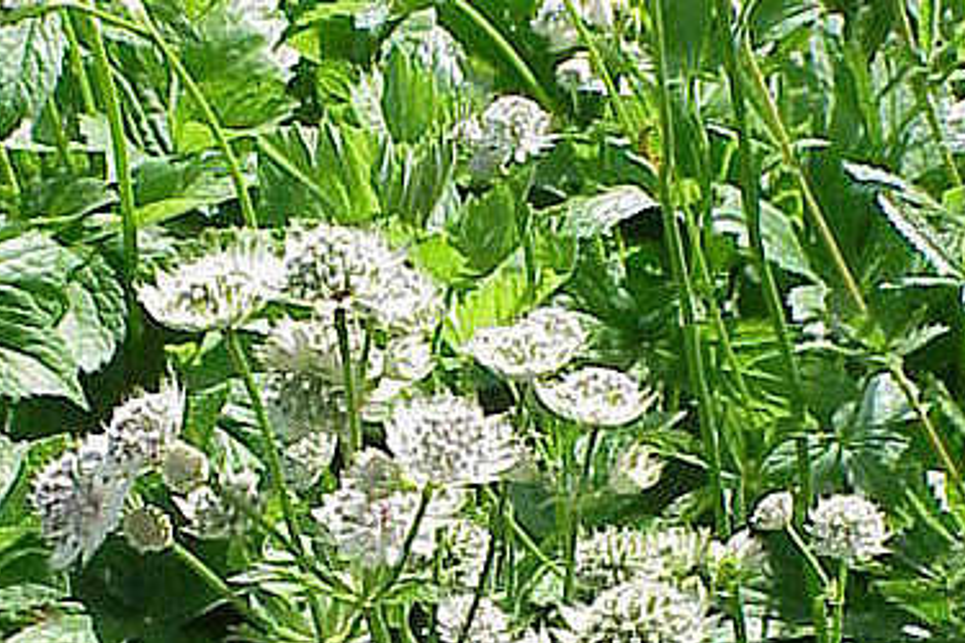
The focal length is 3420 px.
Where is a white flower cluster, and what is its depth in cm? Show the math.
Location: (104, 474)
Opposite edges: (50, 543), (176, 387)
Span in the image = √((176 - 50)² + (543 - 387)²) = 201 px
True span ≈ 4.3 cm
Distance from the camera = focal length × true span / span in the image = 3420 × 4.3 / 201 = 73.2 cm
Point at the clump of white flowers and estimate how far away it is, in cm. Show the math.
Location: (214, 289)
Opposite edges: (147, 309), (281, 266)
Span in the image = √((281 - 147)² + (309 - 266)²) = 141 px
True span ≈ 3.1 cm
Distance from the camera = focal length × true span / span in the image = 3420 × 3.1 / 141 = 75.2 cm
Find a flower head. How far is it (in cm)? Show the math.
Location: (639, 623)
Opposite edges: (567, 639), (706, 608)
Span in the image = √((706 - 567)² + (639 - 608)²) = 142 px
True span ≈ 3.2 cm
Distance from the camera = focal length × true span / span in the image = 3420 × 3.2 / 142 = 77.1 cm
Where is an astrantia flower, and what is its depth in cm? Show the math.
Location: (382, 513)
Opposite edges: (322, 502), (446, 520)
Span in the image = √((446 - 322)² + (520 - 502)²) = 125 px
True span ≈ 2.7 cm
Distance from the camera = focal length × true span / span in the image = 3420 × 2.7 / 125 = 73.9 cm
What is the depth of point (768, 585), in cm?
99.7
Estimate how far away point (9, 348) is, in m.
0.964
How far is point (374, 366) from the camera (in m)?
0.771
